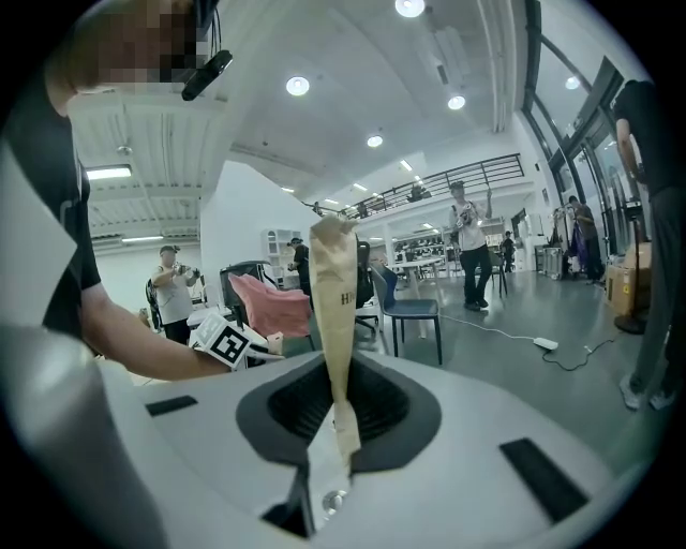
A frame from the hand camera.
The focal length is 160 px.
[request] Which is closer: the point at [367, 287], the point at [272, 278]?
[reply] point at [367, 287]
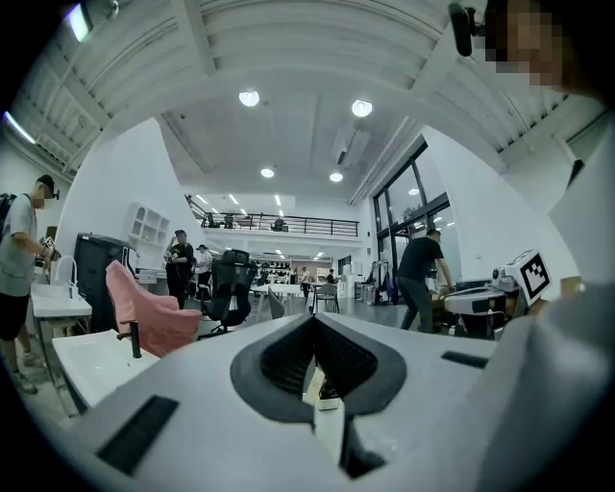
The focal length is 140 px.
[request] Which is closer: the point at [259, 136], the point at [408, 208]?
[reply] point at [408, 208]
